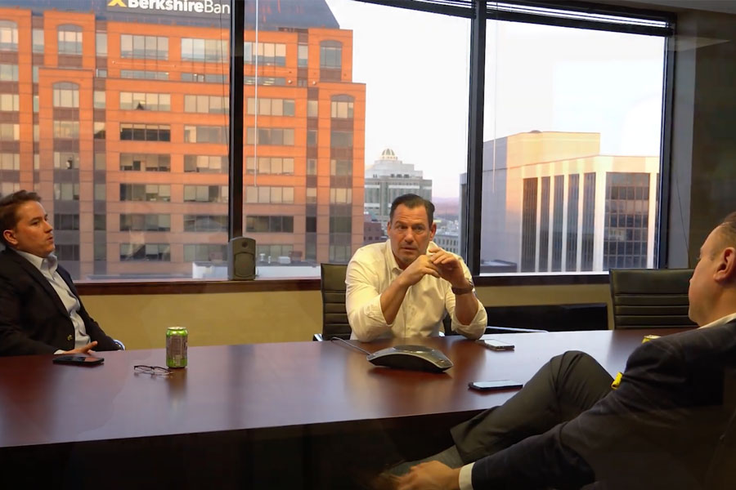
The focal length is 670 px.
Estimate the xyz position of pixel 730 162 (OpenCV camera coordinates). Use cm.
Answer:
(240, -55, 444)

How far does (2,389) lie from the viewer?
174 cm

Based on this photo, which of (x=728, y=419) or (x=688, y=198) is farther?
(x=688, y=198)

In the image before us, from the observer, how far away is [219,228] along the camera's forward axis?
4598 millimetres

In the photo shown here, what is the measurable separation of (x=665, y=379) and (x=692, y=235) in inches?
116

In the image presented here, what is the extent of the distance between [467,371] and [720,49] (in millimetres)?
3791

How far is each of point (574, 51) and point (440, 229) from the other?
173cm

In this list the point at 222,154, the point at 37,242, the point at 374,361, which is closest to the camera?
the point at 374,361

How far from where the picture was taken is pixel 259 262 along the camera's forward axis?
15.3 ft

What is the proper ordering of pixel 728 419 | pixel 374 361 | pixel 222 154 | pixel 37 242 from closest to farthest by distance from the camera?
pixel 728 419, pixel 374 361, pixel 37 242, pixel 222 154

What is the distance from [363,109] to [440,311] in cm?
235

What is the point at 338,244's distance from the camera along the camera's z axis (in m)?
4.83

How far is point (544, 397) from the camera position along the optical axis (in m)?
1.70

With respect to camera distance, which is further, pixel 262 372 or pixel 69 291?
pixel 69 291

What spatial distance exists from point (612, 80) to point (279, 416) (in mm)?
4527

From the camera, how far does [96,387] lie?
1792 mm

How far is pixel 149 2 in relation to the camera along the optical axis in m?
4.36

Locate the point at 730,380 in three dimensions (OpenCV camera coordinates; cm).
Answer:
(66, 25, 123)

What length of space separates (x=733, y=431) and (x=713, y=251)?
1.21 feet

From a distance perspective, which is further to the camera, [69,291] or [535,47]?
[535,47]

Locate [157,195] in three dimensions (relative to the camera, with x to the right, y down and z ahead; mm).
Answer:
(-1409, -331, 4492)

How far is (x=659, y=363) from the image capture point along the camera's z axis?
49.6 inches

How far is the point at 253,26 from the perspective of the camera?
4.51 m
